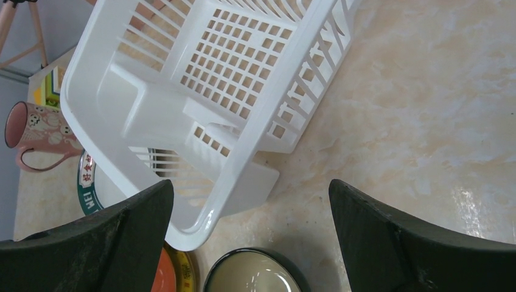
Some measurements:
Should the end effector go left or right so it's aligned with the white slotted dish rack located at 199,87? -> left
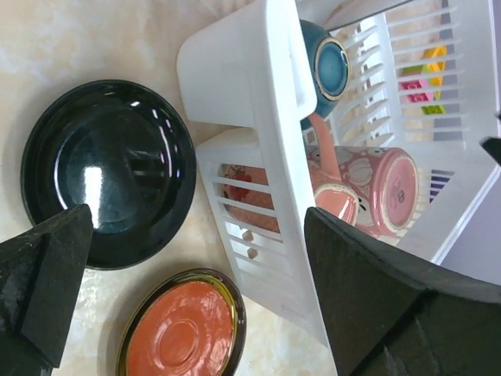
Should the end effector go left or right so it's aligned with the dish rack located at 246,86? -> right
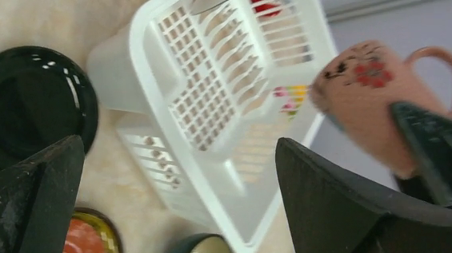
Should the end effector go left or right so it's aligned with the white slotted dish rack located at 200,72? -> right
